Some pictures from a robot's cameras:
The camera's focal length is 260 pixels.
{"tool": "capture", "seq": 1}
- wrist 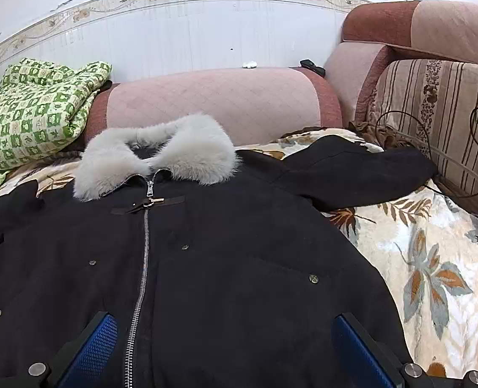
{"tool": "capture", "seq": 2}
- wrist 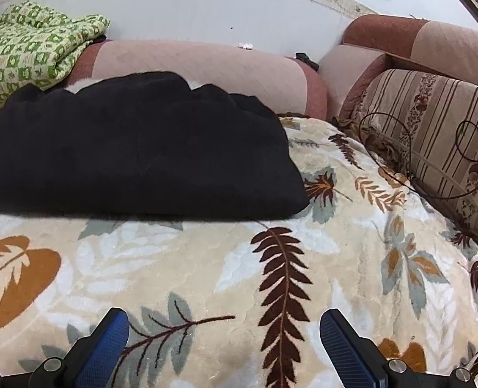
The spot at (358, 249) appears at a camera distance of 26.6 cm.
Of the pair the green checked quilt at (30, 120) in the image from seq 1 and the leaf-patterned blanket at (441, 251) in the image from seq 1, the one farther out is the green checked quilt.
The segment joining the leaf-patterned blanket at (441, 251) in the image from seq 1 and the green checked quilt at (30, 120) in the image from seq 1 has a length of 91.0 cm.
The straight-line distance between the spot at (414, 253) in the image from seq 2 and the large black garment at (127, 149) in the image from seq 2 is 35.9 cm.
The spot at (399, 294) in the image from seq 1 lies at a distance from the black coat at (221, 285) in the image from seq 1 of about 20.3 cm.
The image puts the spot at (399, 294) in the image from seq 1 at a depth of 23.8 cm.
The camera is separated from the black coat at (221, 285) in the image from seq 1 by 21.2 cm.
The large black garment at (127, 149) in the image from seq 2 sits 22.8 cm from the camera.
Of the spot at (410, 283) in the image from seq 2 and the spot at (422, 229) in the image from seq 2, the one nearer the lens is the spot at (410, 283) in the image from seq 2.
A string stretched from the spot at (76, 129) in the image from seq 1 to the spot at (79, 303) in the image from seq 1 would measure 55.1 cm.
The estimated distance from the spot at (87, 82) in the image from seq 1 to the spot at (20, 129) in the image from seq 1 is 23.9 cm.
